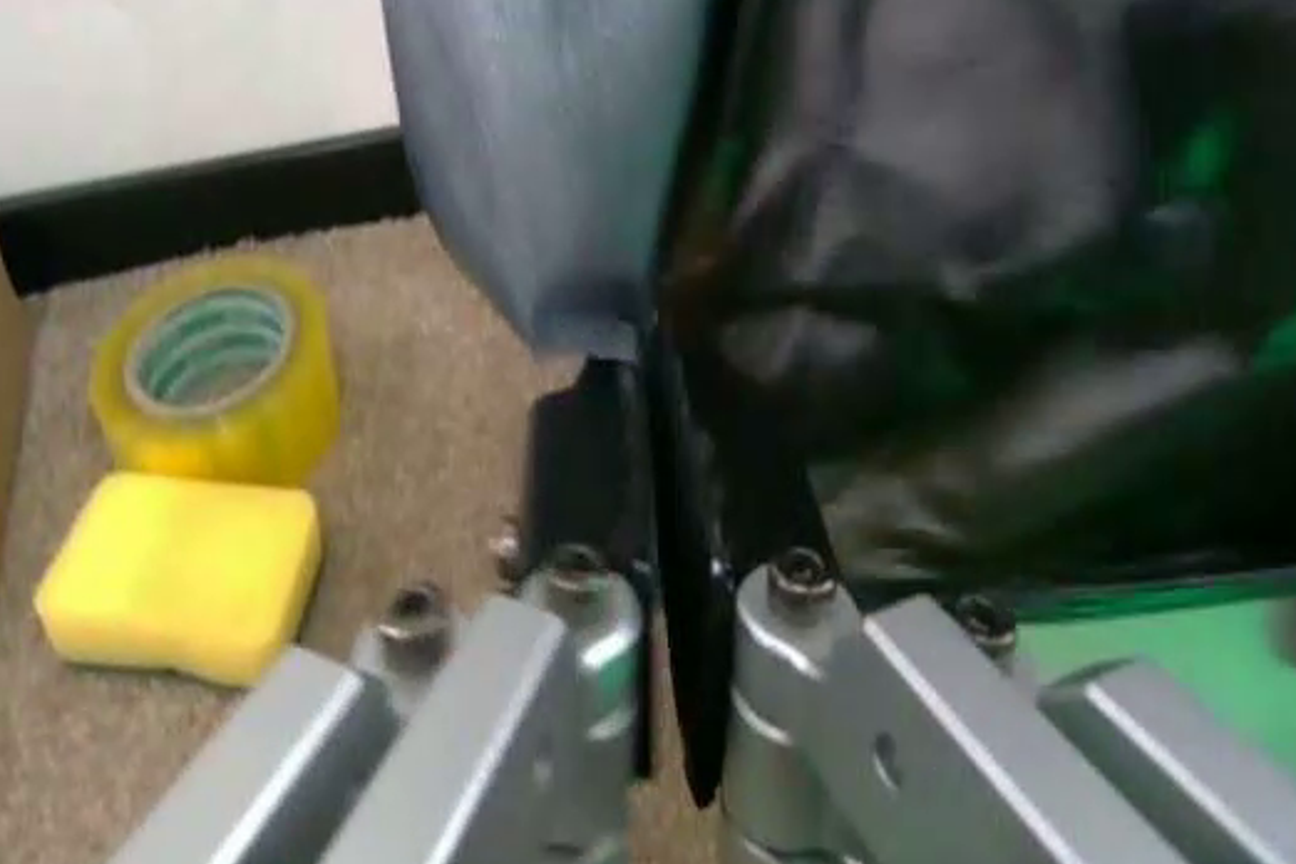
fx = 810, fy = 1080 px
the yellow tape roll aperture needed - 0.12 m
